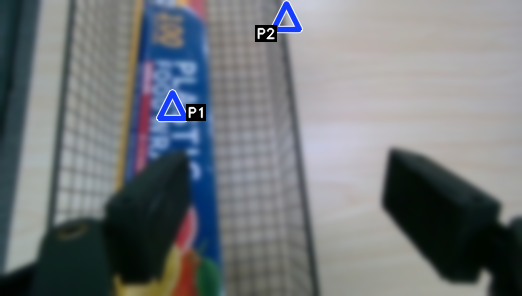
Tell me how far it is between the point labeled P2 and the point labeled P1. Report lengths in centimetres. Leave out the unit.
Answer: 19.7
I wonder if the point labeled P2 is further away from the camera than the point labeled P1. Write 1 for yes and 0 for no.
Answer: 1
